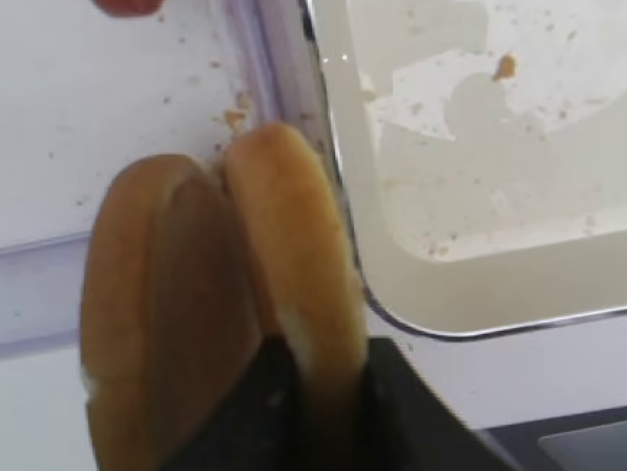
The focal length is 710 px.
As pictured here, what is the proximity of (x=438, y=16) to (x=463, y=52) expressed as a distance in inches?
0.44

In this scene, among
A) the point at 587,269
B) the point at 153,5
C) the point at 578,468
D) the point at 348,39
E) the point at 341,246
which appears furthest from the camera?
the point at 578,468

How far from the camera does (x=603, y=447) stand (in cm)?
44.5

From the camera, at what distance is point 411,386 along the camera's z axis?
9.8 cm

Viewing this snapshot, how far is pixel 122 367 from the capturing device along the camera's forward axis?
11.6 centimetres

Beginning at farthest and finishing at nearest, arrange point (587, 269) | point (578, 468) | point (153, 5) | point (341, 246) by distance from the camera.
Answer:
point (578, 468)
point (587, 269)
point (153, 5)
point (341, 246)

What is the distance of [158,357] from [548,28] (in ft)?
0.40

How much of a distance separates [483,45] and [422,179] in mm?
39

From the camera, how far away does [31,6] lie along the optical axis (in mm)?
171

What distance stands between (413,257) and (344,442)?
0.336 ft

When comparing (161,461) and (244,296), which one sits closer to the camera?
(161,461)

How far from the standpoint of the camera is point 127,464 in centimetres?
11.8

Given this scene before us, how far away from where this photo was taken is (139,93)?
0.18 meters

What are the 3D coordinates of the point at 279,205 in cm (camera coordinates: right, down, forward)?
(-0.5, -0.5, 11.1)

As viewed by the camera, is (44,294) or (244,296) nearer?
(244,296)

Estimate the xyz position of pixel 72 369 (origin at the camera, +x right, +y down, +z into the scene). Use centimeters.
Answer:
(-7.5, 4.2, 22.5)

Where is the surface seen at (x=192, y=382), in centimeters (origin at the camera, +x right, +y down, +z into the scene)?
(-2.4, 2.9, 14.4)

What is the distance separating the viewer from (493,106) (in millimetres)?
183

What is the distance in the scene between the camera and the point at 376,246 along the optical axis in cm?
19.9

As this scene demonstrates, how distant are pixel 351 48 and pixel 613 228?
0.09 meters

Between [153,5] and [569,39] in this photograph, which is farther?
[569,39]

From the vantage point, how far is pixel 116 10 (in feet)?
0.43

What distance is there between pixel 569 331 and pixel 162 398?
0.475 feet
